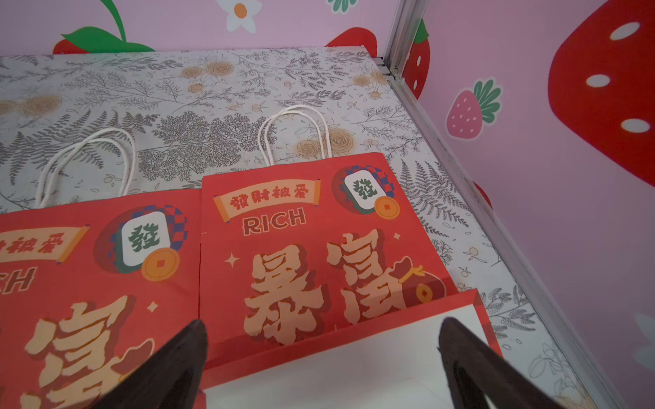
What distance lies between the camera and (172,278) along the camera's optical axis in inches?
7.41

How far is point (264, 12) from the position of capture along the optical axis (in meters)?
0.365

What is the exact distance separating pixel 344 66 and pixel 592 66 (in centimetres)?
30.3

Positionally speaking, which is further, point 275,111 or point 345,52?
point 345,52

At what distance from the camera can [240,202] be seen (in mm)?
234

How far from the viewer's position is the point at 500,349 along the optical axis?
20.4 centimetres

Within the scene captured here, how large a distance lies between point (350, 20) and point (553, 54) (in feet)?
0.992

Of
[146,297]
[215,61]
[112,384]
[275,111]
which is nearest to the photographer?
[112,384]

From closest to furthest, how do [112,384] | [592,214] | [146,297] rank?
[112,384], [146,297], [592,214]

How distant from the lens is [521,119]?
248mm

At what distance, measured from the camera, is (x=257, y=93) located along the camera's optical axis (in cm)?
33.7

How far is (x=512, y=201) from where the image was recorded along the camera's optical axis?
0.873ft

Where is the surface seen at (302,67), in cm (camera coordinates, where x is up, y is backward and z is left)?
(21.1, -38.6, 4.3)

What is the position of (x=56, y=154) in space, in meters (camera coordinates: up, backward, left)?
(0.050, -0.241, 0.286)

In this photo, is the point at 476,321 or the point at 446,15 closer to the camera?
the point at 476,321

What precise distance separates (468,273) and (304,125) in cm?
24.7

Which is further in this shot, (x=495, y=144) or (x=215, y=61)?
(x=215, y=61)

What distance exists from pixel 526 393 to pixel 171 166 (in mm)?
305

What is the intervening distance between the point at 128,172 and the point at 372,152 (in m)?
0.273

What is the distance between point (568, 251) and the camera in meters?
0.221

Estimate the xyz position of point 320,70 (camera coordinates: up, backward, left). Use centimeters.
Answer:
(20.9, -38.9, 1.2)

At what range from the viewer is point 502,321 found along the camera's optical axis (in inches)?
8.53

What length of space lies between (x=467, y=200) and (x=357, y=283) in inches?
7.40
